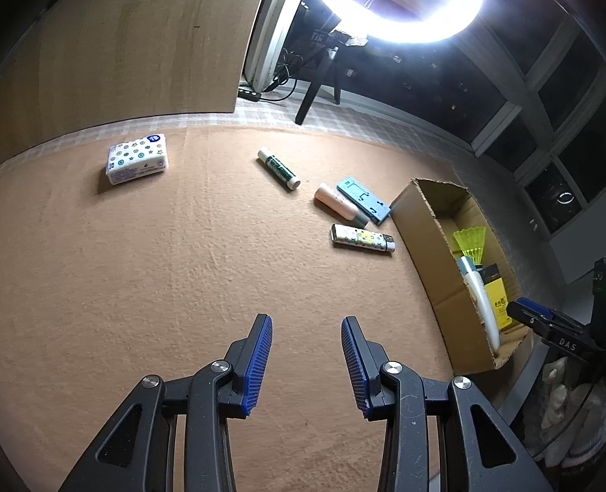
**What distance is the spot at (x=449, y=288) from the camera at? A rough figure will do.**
23 centimetres

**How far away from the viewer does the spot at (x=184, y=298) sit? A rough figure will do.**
18 centimetres

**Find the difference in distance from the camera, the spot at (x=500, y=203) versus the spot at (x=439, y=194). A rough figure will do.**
27 centimetres

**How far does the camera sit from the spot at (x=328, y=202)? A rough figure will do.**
27 centimetres

